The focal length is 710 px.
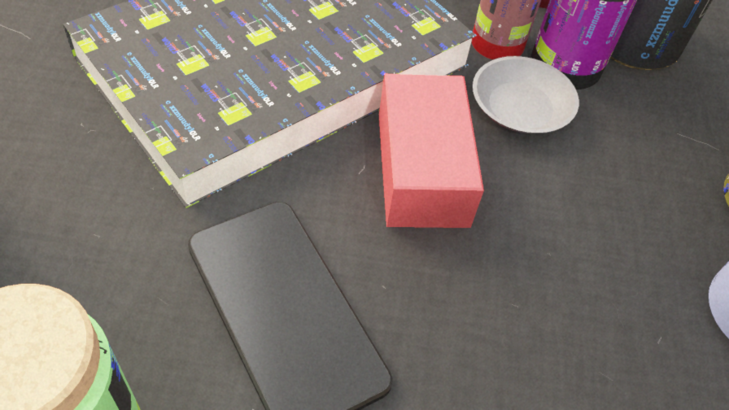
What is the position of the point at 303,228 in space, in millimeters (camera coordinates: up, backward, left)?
(-14, -443, 38)

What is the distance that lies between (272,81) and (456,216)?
0.155 metres

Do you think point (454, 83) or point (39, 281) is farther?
point (454, 83)

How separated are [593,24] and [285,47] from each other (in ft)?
0.710

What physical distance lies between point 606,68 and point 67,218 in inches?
16.23

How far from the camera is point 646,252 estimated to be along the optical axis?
1.513 ft

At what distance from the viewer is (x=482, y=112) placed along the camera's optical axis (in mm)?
525

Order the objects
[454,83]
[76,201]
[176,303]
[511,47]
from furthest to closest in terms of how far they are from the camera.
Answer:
[511,47]
[454,83]
[76,201]
[176,303]

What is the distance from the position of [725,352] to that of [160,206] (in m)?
0.355

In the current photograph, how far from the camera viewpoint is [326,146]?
493 mm

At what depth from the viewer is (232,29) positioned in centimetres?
51.1

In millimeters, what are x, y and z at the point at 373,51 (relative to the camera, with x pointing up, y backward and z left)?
(110, -509, -6)

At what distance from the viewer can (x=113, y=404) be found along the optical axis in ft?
0.908

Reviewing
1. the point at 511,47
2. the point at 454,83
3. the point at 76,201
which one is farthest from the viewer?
the point at 511,47

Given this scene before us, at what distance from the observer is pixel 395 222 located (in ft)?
1.482

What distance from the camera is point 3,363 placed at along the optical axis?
24.6 centimetres

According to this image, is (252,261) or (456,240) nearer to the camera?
(252,261)

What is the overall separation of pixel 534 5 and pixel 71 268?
36.5 centimetres

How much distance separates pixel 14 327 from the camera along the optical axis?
25.4 cm

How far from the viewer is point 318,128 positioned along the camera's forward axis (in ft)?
1.599

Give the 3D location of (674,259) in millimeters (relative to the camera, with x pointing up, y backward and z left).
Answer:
(-35, -460, -200)

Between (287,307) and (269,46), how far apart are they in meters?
0.197
